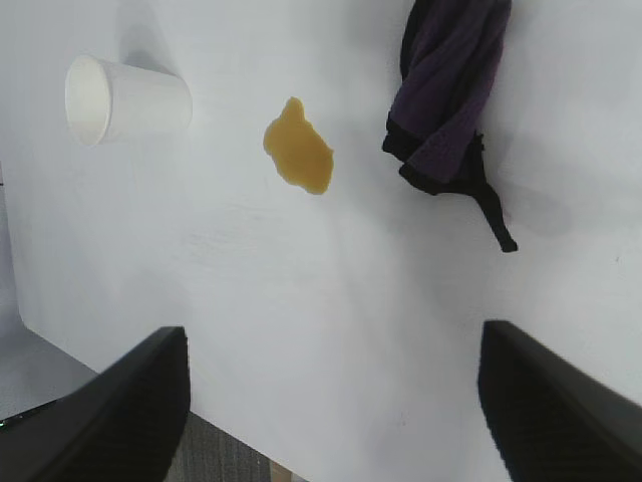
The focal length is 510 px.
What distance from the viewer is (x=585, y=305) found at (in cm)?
26.0

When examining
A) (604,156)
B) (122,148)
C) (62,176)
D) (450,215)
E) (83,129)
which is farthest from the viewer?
(62,176)

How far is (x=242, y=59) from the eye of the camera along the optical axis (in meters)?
0.397

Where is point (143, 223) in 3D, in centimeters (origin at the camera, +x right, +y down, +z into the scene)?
(-17.8, -0.6, 51.0)

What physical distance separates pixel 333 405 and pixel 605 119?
254 mm

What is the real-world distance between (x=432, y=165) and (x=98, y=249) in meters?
0.437

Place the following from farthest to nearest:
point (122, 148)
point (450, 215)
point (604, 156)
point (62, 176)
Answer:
point (62, 176) > point (122, 148) > point (450, 215) > point (604, 156)

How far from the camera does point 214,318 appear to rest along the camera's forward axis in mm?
455

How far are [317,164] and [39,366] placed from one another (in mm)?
665

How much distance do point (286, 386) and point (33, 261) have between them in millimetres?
466

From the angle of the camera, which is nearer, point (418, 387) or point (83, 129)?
point (418, 387)

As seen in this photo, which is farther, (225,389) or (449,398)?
(225,389)

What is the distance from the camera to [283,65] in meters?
0.370

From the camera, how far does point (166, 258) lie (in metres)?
0.492

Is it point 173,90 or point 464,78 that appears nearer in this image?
point 464,78

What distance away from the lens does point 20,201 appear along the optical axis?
0.696 m

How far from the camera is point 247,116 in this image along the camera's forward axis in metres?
0.400

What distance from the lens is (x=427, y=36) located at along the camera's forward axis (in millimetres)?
257

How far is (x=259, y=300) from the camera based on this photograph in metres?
0.414

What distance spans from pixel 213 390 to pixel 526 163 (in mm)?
338

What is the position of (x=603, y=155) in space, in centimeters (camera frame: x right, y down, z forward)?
(13.2, -3.5, 24.6)

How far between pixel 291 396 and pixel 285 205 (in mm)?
149

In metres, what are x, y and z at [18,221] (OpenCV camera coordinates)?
(-0.417, -0.012, 0.709)
